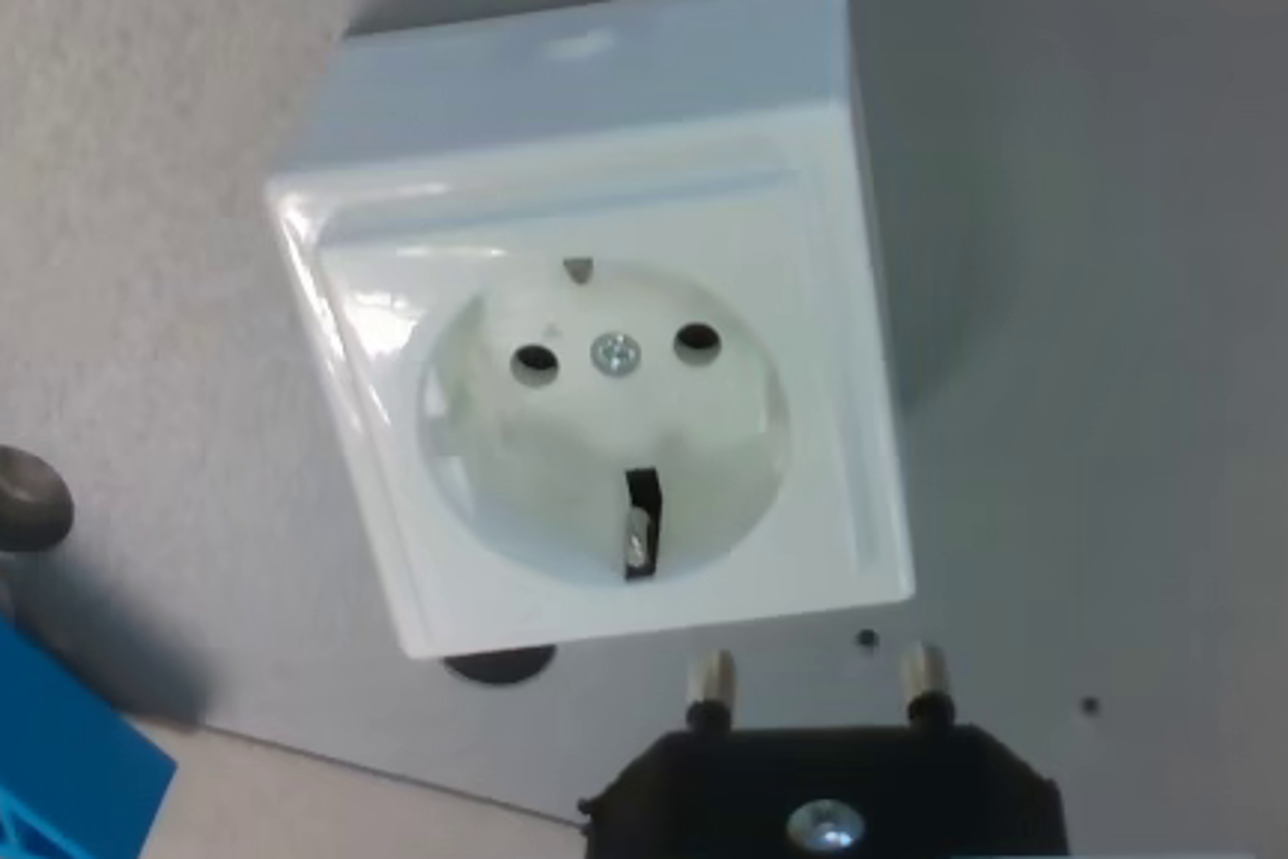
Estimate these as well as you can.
How wide should I open the fingers to get around the socket?
[A] 468 millimeters [B] 60 millimeters [C] 236 millimeters [D] 119 millimeters
Answer: B
